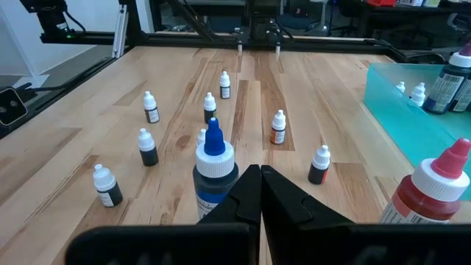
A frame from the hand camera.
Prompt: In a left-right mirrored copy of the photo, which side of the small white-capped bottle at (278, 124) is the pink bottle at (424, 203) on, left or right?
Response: Left.

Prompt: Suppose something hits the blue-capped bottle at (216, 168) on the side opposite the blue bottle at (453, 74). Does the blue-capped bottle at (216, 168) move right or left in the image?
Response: Right.

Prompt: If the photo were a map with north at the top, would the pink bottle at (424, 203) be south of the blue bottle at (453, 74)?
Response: Yes.

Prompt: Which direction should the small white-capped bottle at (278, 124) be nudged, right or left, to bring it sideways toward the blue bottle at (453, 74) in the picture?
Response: Right.

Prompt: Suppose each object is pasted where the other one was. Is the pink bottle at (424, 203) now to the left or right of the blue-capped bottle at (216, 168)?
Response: Left.

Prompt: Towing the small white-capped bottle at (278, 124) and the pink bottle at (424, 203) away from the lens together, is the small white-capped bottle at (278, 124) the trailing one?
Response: No.

